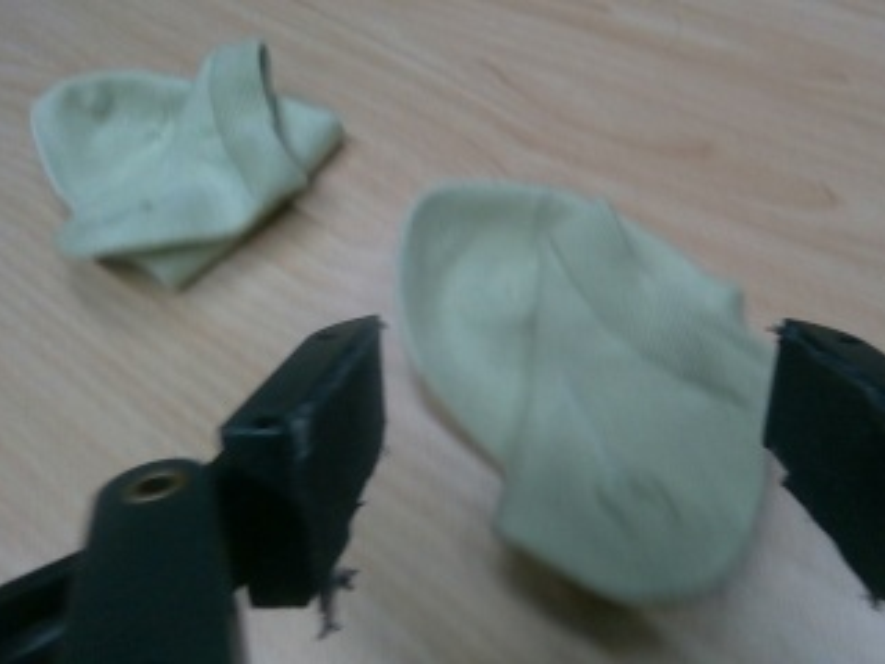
Check whether the pale green cloth at column 178, row 159 measures more than 5 cm from side to side. Write 1 for yes and 0 for no. 1
